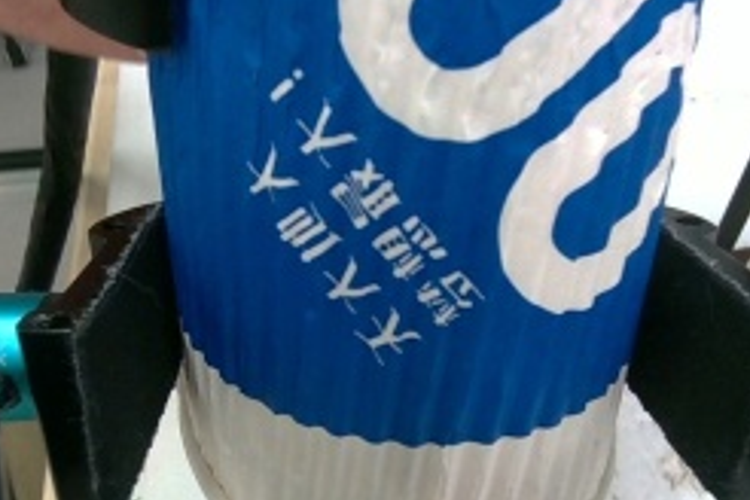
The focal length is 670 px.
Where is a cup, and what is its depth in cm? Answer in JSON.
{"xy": [416, 74], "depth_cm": 6.2}
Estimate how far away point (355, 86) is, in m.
0.063
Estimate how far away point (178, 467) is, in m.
0.198
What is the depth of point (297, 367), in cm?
8.0
